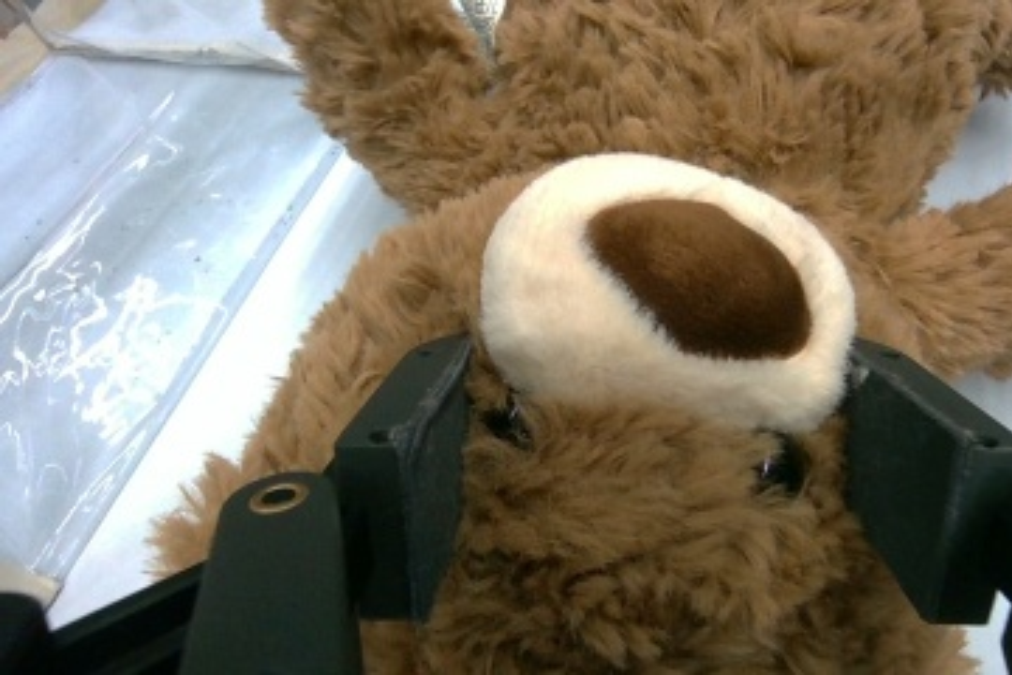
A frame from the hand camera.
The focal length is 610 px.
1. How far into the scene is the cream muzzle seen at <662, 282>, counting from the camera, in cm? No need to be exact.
~8 centimeters
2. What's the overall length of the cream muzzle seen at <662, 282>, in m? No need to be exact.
~0.05 meters
